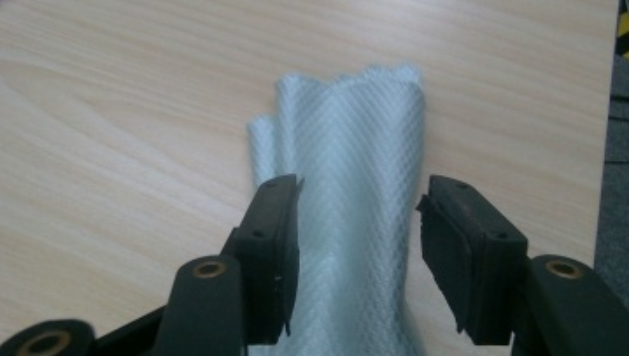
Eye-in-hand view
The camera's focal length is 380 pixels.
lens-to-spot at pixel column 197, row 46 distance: 19 centimetres
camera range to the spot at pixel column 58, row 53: 19 centimetres
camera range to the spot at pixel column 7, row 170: 16 centimetres
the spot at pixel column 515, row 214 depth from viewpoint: 15 centimetres
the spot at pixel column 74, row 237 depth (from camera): 15 centimetres
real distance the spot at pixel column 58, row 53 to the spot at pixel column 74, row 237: 10 centimetres
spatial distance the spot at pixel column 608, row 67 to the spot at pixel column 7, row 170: 28 centimetres
